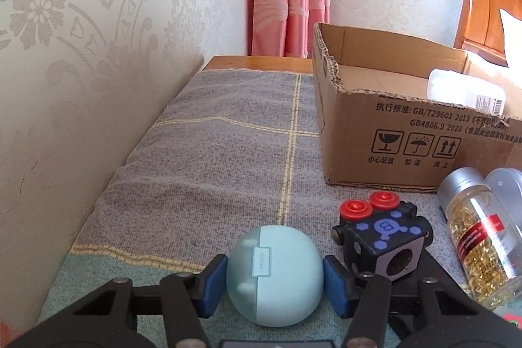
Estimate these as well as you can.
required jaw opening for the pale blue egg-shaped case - 46mm
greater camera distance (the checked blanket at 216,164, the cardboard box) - the checked blanket
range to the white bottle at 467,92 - 247mm
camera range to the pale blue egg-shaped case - 126mm
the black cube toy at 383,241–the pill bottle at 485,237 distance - 70mm
